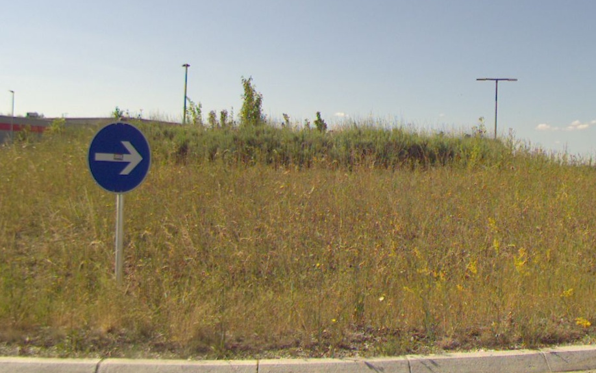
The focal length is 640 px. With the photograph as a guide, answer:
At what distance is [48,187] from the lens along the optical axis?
9.77m

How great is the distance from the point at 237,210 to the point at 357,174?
10.2 feet

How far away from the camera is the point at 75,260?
23.4 ft

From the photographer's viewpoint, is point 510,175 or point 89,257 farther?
point 510,175

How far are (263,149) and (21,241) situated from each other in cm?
485

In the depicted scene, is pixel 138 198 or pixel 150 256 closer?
pixel 150 256

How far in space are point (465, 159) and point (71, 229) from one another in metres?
7.16

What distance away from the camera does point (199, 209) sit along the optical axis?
7.94 metres

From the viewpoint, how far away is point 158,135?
1267cm

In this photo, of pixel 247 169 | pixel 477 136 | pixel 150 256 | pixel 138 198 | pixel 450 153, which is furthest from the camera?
pixel 477 136

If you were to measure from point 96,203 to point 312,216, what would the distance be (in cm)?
288

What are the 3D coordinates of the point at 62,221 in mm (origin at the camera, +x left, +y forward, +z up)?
(2772, 7950, -395)

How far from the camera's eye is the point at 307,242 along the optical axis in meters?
7.37

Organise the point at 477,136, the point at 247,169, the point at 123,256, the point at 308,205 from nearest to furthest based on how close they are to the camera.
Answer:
the point at 123,256 < the point at 308,205 < the point at 247,169 < the point at 477,136

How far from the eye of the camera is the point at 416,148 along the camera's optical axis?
12762 millimetres

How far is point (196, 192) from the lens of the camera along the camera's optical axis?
8.88 metres

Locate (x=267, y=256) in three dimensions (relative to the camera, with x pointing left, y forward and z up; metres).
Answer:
(0.32, 7.10, -0.72)

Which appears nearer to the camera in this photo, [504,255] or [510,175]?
[504,255]

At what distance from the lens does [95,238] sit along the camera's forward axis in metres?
7.60

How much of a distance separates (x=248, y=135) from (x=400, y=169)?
115 inches

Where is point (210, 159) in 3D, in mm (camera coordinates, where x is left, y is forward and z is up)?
(1365, 10286, 419)

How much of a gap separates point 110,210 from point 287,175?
9.26 feet

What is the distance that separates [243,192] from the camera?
28.6ft
